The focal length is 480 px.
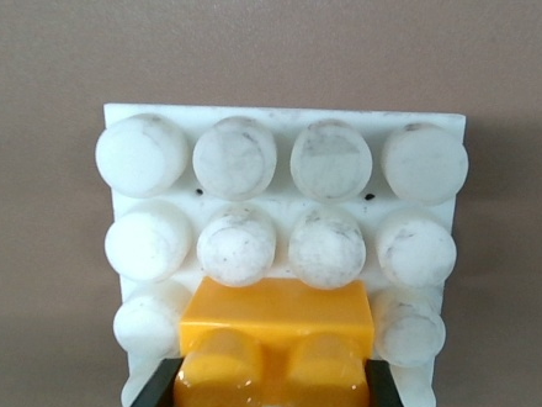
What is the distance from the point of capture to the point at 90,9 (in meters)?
0.169

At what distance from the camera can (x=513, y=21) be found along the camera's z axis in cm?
16.0

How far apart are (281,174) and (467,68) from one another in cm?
7.7

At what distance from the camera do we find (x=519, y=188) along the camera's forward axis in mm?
177

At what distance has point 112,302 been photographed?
20.4 cm

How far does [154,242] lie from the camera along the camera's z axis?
0.585 feet

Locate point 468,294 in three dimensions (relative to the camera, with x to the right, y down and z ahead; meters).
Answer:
(0.082, 0.037, 0.192)

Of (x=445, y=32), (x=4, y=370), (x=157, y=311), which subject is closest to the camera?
(x=445, y=32)

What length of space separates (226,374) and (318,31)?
11.6 cm

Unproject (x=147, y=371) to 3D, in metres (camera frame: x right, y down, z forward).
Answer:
(-0.049, 0.067, 0.193)

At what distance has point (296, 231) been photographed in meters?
0.175

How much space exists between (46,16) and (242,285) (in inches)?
4.58

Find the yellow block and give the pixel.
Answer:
(275, 321)

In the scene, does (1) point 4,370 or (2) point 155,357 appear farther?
(1) point 4,370

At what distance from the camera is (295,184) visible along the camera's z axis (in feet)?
0.585

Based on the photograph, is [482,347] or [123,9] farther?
[482,347]

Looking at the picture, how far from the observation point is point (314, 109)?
0.573ft

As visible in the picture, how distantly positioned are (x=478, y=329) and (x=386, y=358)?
48 millimetres
